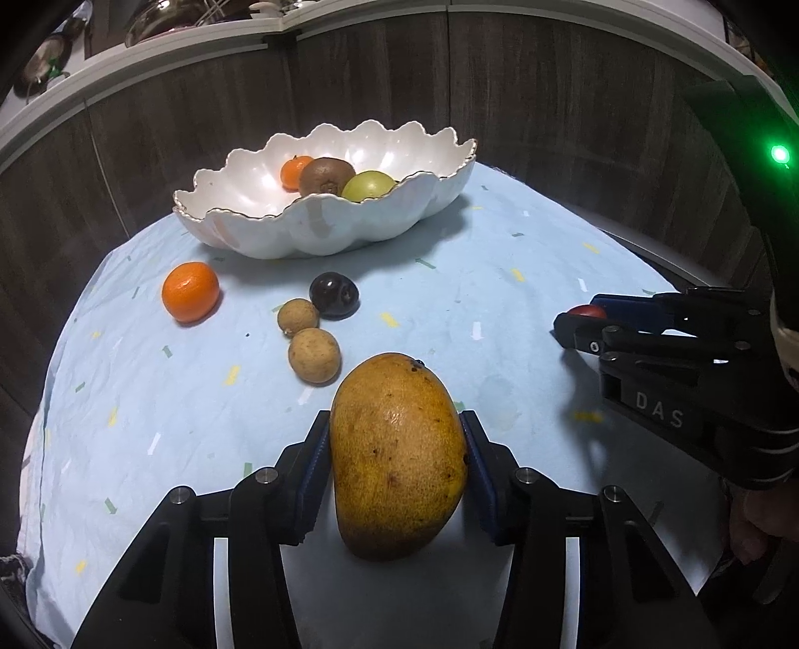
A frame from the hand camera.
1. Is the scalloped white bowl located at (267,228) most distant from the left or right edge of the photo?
right
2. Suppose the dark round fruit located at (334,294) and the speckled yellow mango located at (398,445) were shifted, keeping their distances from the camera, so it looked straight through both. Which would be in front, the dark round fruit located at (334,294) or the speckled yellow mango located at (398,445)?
the speckled yellow mango
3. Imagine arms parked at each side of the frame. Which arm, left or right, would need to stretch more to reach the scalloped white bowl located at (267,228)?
right
